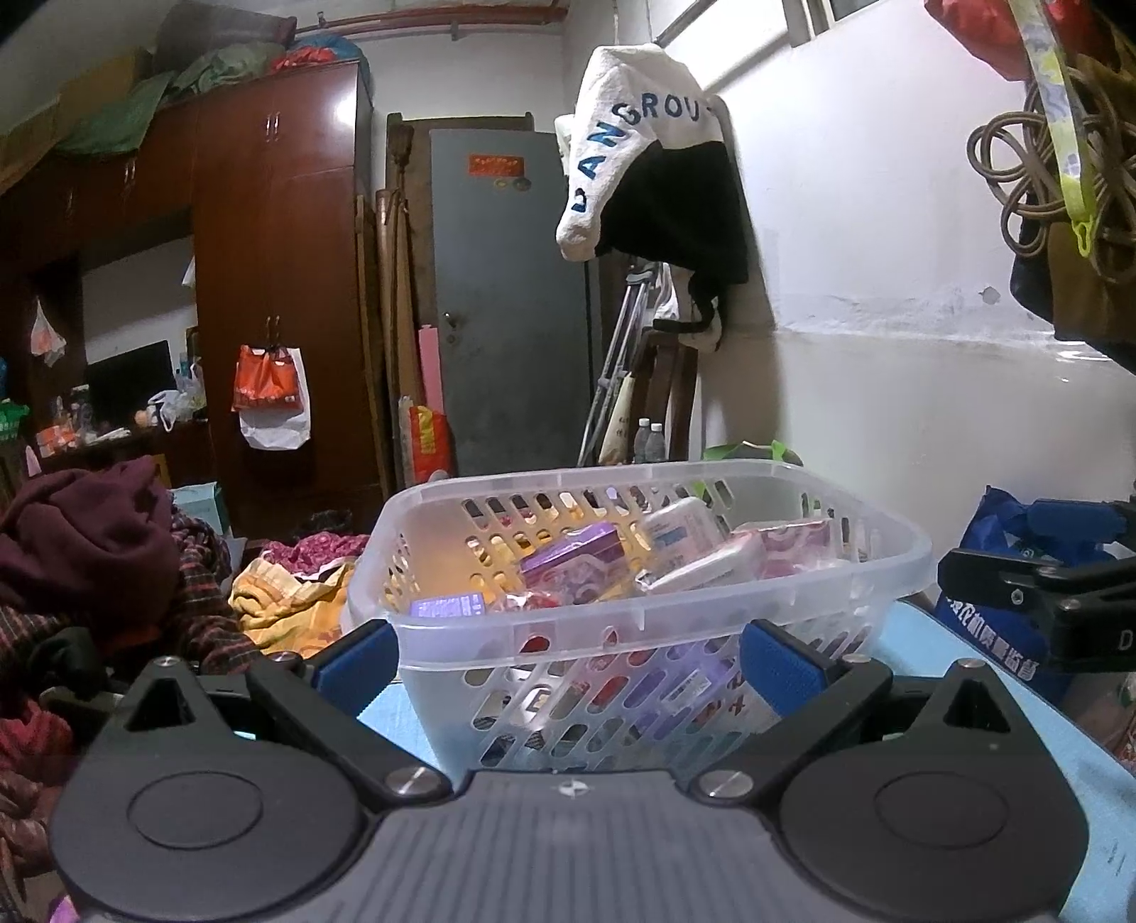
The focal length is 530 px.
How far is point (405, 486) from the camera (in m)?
2.408
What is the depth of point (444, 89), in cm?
216.4
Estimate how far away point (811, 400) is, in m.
1.051
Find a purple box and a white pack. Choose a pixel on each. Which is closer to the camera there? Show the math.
Purple box: at (575, 560), depth ≈ 33.0 cm
White pack: at (700, 564), depth ≈ 24.7 cm
Depths: 24.7 < 33.0
Answer: white pack
